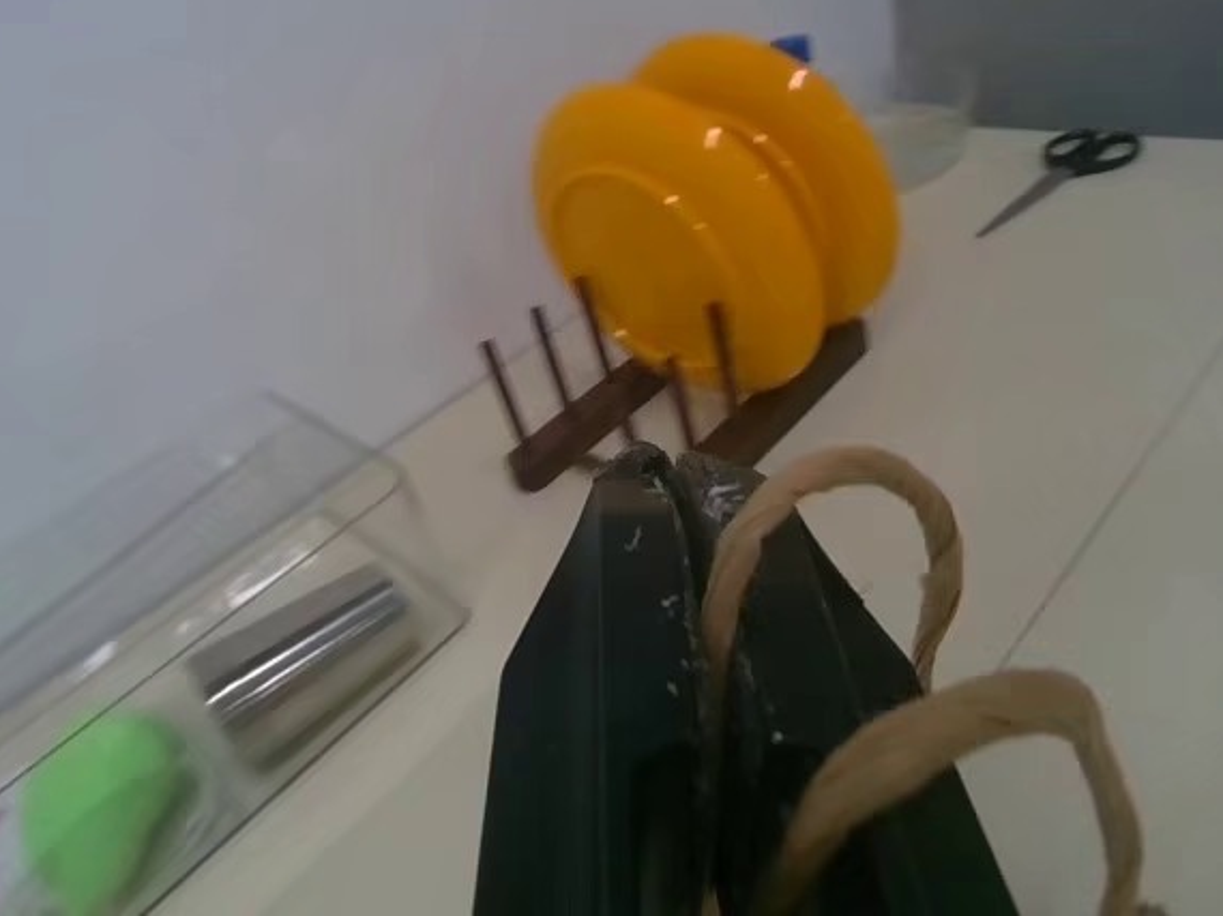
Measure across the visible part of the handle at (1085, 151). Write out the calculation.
Physical size ≈ 7.7 cm
Edge pixels: (1046, 158), (1141, 142)
Apparent size = √((1141 - 1046)² + (158 - 142)²) = 96 px
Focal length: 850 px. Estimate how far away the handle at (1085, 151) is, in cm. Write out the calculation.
Distance = focal length · physical size / apparent size = 850 · 7.7 / 96 = 68.2 cm
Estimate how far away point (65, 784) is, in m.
0.338
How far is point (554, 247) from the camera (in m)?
0.504
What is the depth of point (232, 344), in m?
0.529
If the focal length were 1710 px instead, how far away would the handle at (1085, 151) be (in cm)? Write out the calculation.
Distance = focal length · physical size / apparent size = 1710 · 7.7 / 96 = 137.2 cm
